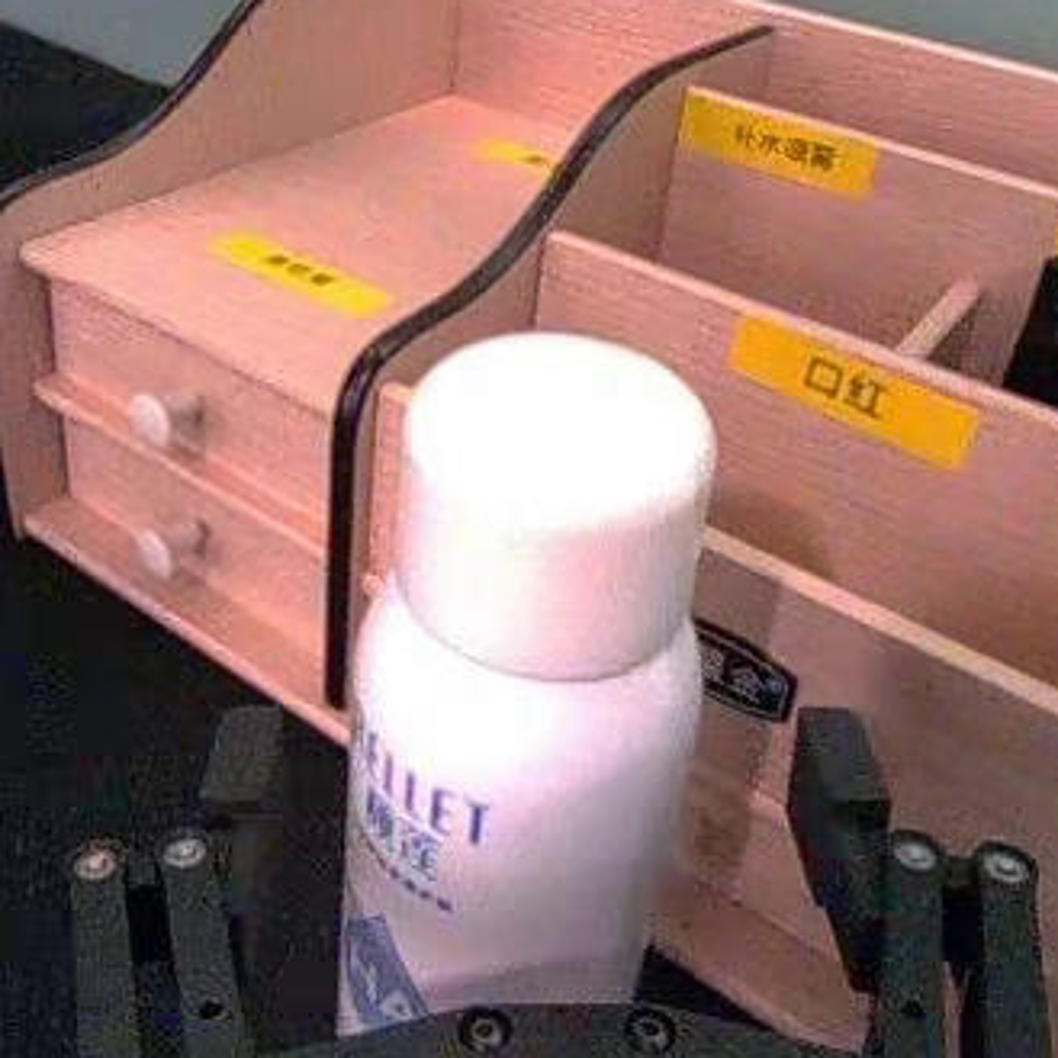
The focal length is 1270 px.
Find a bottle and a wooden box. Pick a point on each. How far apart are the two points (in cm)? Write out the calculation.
Bottle: at (529, 667), depth ≈ 13.9 cm
Wooden box: at (448, 136), depth ≈ 38.8 cm
Offset across the image ≈ 10.0 cm
Depth offset = 38.8 − 13.9 = 24.9 cm
Total distance = √(offset across the image² + depth offset²) = √(10.0² + 24.9²) = 26.8 cm
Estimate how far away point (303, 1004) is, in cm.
23.0
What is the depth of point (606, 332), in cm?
27.8
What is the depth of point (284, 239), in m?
0.315
